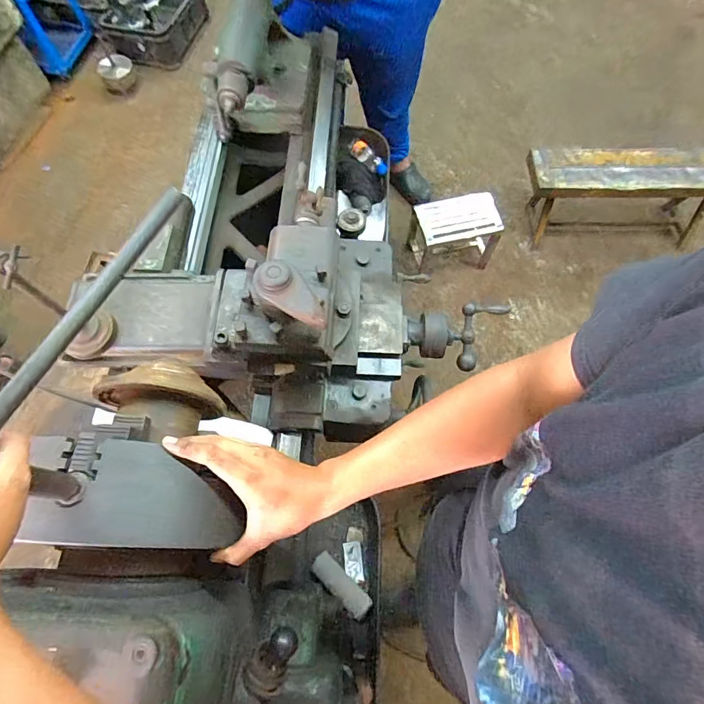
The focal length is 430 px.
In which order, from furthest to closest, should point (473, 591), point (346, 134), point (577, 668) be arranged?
point (346, 134) > point (473, 591) > point (577, 668)

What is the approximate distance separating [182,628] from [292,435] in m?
0.34

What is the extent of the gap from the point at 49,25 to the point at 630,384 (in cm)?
273.0

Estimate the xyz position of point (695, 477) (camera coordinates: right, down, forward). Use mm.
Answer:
(150, 55, 187)

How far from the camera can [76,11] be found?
1987 mm

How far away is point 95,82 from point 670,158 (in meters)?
2.46

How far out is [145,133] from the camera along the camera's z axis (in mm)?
2017

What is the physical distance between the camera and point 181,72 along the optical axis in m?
2.12

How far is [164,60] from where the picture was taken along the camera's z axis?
2074 millimetres

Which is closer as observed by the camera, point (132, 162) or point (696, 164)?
point (696, 164)

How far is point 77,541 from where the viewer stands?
1.191 feet

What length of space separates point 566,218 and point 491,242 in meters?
0.32

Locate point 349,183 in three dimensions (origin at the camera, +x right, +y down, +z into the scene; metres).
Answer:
(-0.009, -0.518, 1.320)

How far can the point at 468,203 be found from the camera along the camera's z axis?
1578 mm

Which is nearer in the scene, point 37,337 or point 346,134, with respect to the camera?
point 346,134

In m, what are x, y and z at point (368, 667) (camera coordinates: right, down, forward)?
(0.033, 0.627, 0.851)

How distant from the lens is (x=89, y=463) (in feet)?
1.28

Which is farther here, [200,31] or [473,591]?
[200,31]

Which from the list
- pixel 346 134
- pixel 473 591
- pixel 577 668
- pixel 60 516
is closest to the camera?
pixel 577 668

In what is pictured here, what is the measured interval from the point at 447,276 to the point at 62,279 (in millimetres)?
1525

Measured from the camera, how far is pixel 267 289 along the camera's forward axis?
50.6cm

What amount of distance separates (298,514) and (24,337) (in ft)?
5.57

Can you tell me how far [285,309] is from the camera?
506mm
